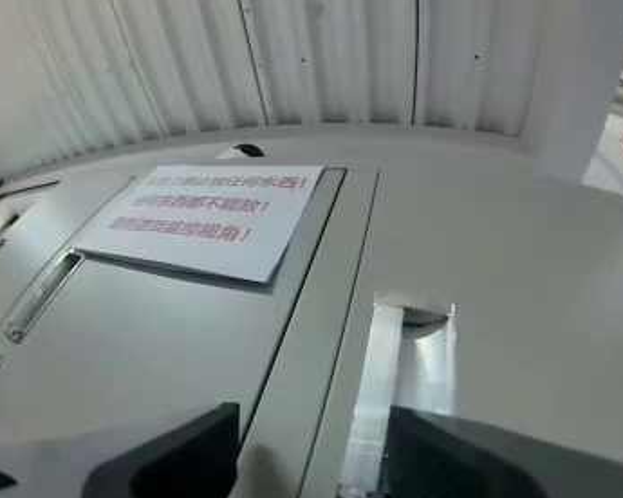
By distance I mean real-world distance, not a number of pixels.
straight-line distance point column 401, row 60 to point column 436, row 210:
1158mm
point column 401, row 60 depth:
1014mm
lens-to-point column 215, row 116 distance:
1416mm
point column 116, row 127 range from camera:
1595mm
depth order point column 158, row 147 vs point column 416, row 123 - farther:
point column 158, row 147
